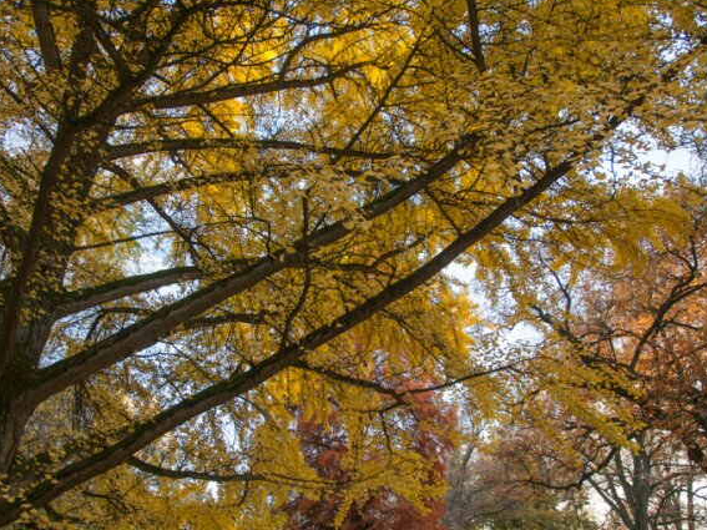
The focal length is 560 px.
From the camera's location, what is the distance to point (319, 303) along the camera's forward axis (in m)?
5.07

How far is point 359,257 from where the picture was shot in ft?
16.2

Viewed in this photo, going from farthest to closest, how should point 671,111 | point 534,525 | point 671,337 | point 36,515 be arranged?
point 534,525, point 671,337, point 36,515, point 671,111

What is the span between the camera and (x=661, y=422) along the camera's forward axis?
8.33 metres

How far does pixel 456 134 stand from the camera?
3351mm

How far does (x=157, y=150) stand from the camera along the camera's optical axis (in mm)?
4712

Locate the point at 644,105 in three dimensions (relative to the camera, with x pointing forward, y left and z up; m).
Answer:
(2.91, -1.50, 0.82)

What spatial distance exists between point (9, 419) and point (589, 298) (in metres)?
11.0

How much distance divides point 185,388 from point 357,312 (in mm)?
2886

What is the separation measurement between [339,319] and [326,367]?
1.38 meters

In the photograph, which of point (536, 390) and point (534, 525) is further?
point (534, 525)

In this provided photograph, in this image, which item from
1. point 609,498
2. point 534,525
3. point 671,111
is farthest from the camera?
point 534,525

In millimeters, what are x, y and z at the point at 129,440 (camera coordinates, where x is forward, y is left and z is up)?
(3336, 1354, -1067)

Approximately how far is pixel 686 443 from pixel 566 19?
7992 millimetres

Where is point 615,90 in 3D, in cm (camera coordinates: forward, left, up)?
(278, -128, 85)

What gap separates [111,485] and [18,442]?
131 centimetres

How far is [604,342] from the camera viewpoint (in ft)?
35.2

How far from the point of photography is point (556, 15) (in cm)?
370

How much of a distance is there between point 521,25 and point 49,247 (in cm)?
413

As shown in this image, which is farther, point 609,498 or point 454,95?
point 609,498

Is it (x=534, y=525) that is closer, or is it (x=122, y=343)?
(x=122, y=343)

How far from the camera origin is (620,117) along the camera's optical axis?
3133 millimetres

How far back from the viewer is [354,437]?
212 inches
